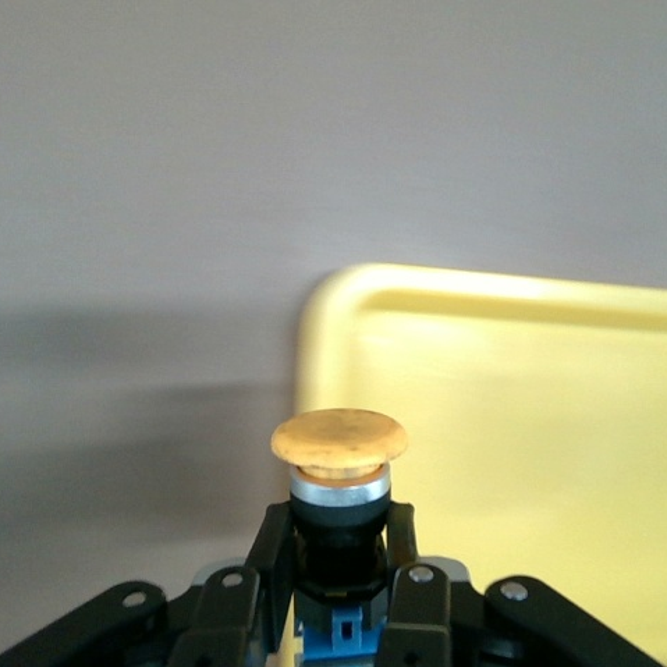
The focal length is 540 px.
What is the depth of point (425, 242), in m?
0.303
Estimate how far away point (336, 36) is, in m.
0.287
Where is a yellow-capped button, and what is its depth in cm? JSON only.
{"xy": [340, 439], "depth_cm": 14.8}
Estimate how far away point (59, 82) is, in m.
0.261
